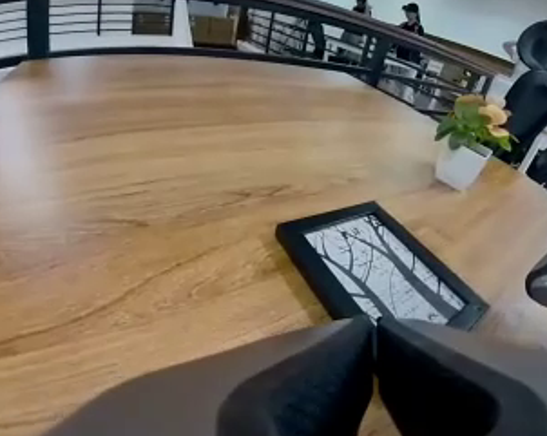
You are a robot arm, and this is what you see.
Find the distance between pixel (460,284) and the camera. 7.6 in
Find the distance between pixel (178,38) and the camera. 165.3 in
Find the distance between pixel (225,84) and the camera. 21.5 in
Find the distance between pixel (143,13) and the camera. 167.5 in
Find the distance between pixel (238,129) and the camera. 15.2 in
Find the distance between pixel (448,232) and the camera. 10.3 in
